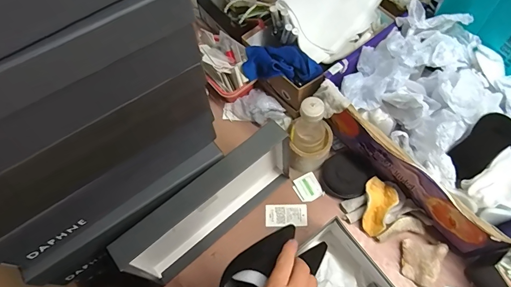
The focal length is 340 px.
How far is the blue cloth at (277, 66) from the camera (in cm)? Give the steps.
Opposite edges: (243, 63), (322, 72)
Real size ≈ 16.4 cm
Apparent size = √((322 - 243)² + (72 - 63)²) = 80 px
Distance from the camera = focal length · real size / apparent size = 340 · 16.4 / 80 = 69.7 cm
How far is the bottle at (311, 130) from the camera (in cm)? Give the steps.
Opposite edges: (310, 96), (310, 171)
Real size ≈ 13.9 cm
Apparent size = 171 - 96 = 75 px
Distance from the camera = focal length · real size / apparent size = 340 · 13.9 / 75 = 63.0 cm
